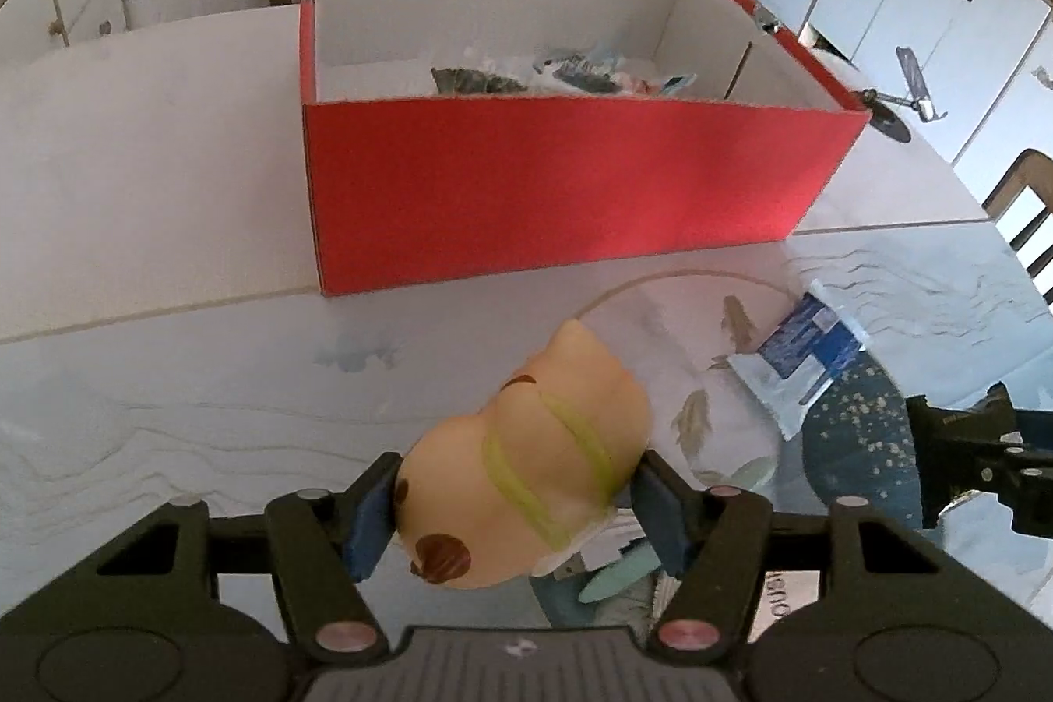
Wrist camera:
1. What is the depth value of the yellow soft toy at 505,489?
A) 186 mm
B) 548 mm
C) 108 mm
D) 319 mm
C
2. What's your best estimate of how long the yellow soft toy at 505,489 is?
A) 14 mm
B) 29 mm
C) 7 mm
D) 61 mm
D
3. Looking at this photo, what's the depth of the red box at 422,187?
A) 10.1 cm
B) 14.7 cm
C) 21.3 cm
C
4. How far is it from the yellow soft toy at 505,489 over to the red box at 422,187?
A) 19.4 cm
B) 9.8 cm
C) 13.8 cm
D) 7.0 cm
C
